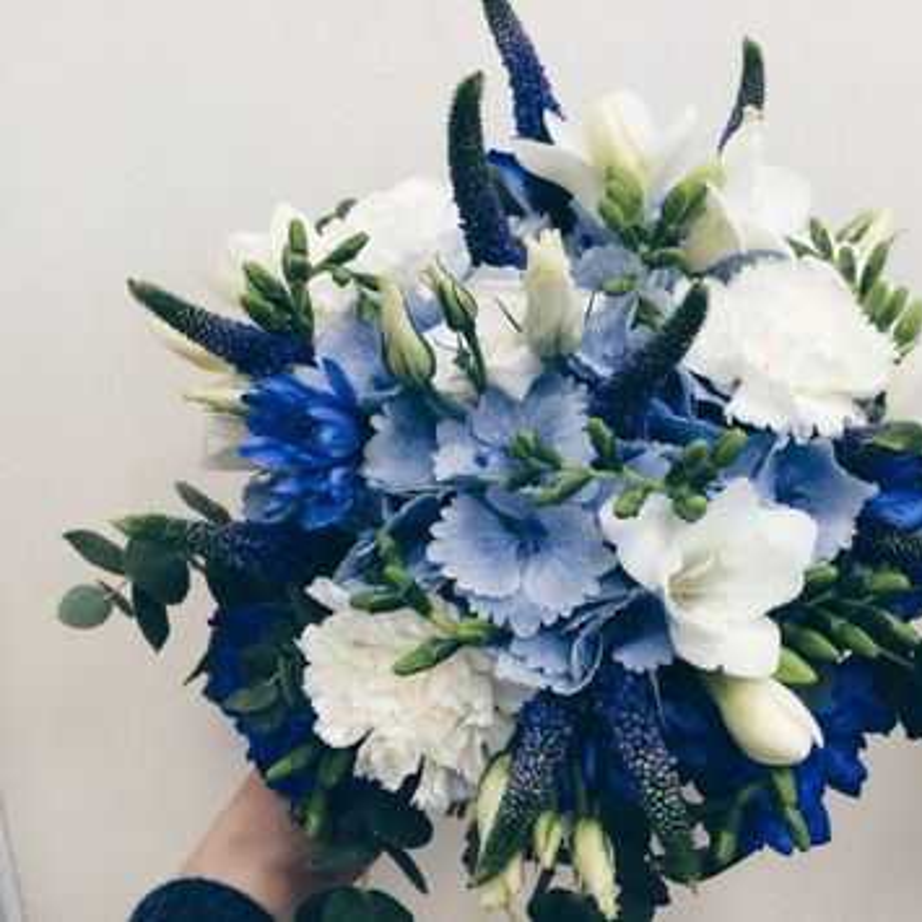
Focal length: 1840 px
How wide does the hand have to open to take the purple veronica spike at (476, 180)? In cm, please.
1.2 cm.
Report the depth value at the white carnation at (403, 707).
a) 36.7 cm
b) 52.5 cm
c) 25.7 cm
d) 75.1 cm
b
Is the breadth of the white carnation at (403, 707) smaller than 3 cm?
a) Yes
b) No
b
What's the distance from my viewpoint to the purple veronica spike at (476, 180)?
a) 30.0 cm
b) 53.7 cm
b
Distance from the purple veronica spike at (476, 180) to the white carnation at (403, 707)?
a) 15.4 cm
b) 31.3 cm
c) 63.4 cm
a
